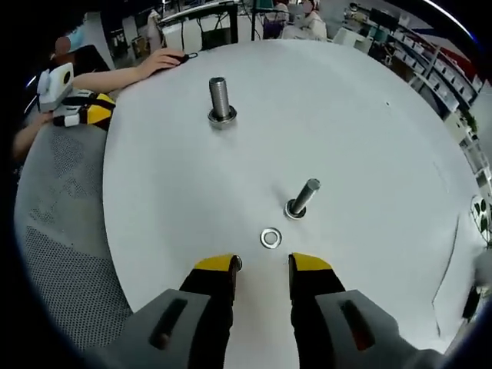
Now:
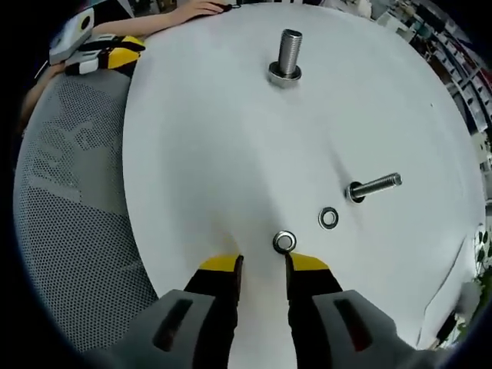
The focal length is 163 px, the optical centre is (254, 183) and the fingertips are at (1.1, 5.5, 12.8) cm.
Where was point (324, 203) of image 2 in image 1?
[263, 224]
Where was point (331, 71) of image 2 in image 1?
[269, 102]
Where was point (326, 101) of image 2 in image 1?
[261, 132]
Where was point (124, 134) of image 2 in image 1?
[104, 181]
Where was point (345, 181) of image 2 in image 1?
[284, 200]
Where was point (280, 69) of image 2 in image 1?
[217, 114]
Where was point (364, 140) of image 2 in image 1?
[302, 159]
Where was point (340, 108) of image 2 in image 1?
[275, 135]
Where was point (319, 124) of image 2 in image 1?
[254, 154]
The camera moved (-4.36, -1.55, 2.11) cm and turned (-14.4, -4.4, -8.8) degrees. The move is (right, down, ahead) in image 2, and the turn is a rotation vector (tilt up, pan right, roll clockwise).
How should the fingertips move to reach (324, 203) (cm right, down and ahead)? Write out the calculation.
In image 1: (263, 224)
Lens distortion: too large to triangulate
Depth by eye ≈ 13.3 cm
Right of the camera ≈ 6.1 cm
Down from the camera ≈ 1.7 cm
Offset = (right, down, depth) - fingertips = (6.1, 1.7, 13.3) - (1.1, 5.5, 12.8) = (5.0, -3.8, 0.5) cm
Between the fingers? no
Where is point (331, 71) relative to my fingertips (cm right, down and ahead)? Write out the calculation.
In image 1: (269, 102)
Lens distortion: too large to triangulate
Depth by eye ≈ 16.8 cm
Right of the camera ≈ 10.8 cm
Down from the camera ≈ -15.8 cm
Offset = (right, down, depth) - fingertips = (10.8, -15.8, 16.8) - (1.1, 5.5, 12.8) = (9.7, -21.3, 4.0) cm
Between the fingers? no
